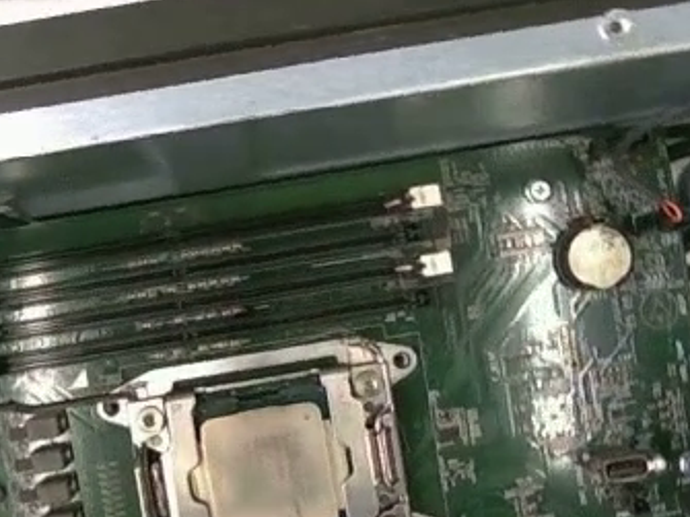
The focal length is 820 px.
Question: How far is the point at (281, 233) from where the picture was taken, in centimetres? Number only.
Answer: 26.0

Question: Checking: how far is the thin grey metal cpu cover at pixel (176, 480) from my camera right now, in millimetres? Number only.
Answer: 248

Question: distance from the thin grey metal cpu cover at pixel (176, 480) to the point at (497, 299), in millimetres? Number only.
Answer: 117

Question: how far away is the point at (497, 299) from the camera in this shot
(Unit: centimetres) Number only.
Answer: 27.0

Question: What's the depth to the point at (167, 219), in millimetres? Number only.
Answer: 256

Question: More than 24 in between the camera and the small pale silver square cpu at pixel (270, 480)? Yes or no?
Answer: No.

